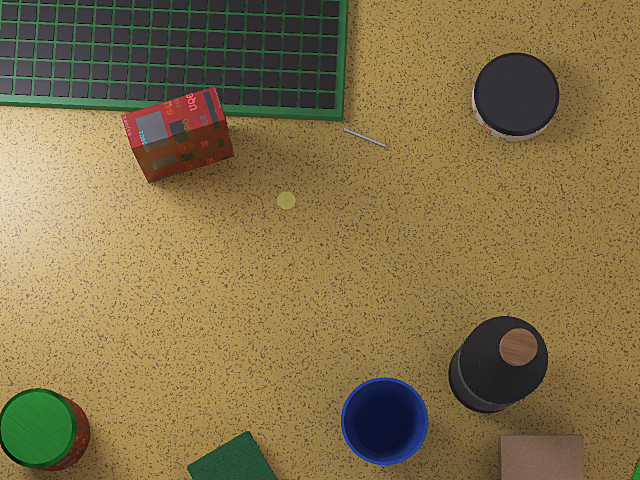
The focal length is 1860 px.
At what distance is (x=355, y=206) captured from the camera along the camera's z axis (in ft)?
6.095

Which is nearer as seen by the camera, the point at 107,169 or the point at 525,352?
the point at 525,352

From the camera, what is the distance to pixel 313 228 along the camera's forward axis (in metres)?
1.854

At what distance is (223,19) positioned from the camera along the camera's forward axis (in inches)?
73.58

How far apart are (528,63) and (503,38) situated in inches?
2.11

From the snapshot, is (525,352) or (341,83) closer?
(525,352)

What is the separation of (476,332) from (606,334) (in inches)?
9.57

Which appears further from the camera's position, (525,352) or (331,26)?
(331,26)

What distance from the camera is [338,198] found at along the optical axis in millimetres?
1859

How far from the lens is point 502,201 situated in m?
1.859

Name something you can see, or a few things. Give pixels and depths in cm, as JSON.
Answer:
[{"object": "cup", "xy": [384, 421], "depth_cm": 182.2}]

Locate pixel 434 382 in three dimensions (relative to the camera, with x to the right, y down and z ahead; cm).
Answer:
(11.3, 14.0, 183.1)

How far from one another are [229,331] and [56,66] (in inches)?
12.50

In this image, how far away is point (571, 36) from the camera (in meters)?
1.884

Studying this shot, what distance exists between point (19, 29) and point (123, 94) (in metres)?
0.125

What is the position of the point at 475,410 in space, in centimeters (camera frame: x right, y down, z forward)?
(15.2, 16.7, 181.5)

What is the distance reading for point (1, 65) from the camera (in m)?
1.862

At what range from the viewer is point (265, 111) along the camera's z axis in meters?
1.858
